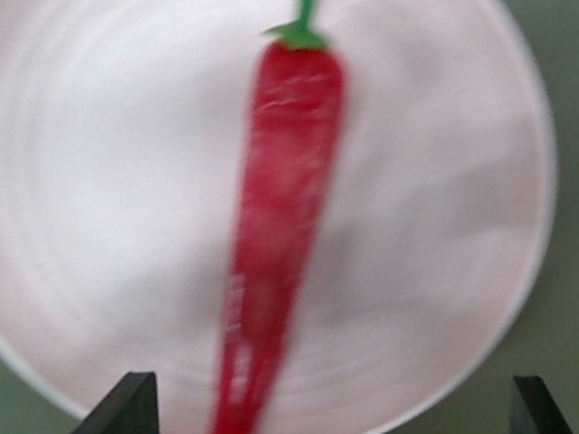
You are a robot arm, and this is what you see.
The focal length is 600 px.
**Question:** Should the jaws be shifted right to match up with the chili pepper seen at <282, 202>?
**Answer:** No

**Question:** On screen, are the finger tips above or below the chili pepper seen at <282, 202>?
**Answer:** Below

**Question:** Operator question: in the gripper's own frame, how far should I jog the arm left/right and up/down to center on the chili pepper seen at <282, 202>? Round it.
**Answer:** 2 centimetres to the left, then 5 centimetres up

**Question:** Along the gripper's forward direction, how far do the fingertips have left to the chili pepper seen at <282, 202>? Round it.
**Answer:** 4 centimetres

